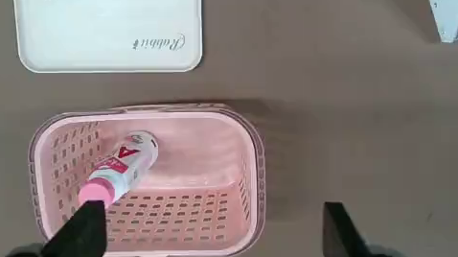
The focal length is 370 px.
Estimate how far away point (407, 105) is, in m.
0.62
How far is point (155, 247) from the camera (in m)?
0.50
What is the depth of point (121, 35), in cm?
61.4
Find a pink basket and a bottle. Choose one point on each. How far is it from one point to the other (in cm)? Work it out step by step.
Pink basket: pixel (249, 168), depth ~ 47.8 cm
Bottle: pixel (117, 170), depth ~ 48.4 cm
Difference in the image plane ~ 17.2 cm
Depth difference = 48.4 - 47.8 = 0.6 cm
Distance = sqrt(difference in the image plane**2 + depth difference**2) = sqrt(17.2**2 + 0.6**2) = 17.2 cm
